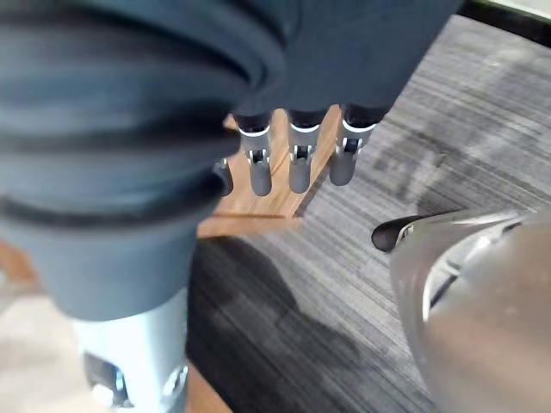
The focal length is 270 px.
Give the depth of point column 444, row 93 relative to the camera.
Options: 99.6 centimetres | 57.7 centimetres | 33.5 centimetres
57.7 centimetres
Compare the depth of point column 302, row 183 and point column 398, row 348. Which is farther?
Options: point column 302, row 183 | point column 398, row 348
point column 398, row 348
need distance point column 398, row 341 to point column 302, row 183
Options: 92.8 centimetres | 50.2 centimetres | 27.1 centimetres | 14.7 centimetres
50.2 centimetres
How far does point column 380, row 289 lie from the point of view of this shot?
Options: 29.8 centimetres | 57.1 centimetres | 109.4 centimetres | 15.6 centimetres
57.1 centimetres
Depth estimate for point column 398, row 341, please.
Options: 110.0 centimetres | 221.9 centimetres | 54.6 centimetres
54.6 centimetres
what depth is point column 322, row 250 at
Options: 257.9 centimetres | 62.0 centimetres | 525.8 centimetres | 126.5 centimetres
62.0 centimetres
What's the z-distance of point column 349, row 388 from the camera?
Options: 56.7 centimetres | 29.0 centimetres
56.7 centimetres
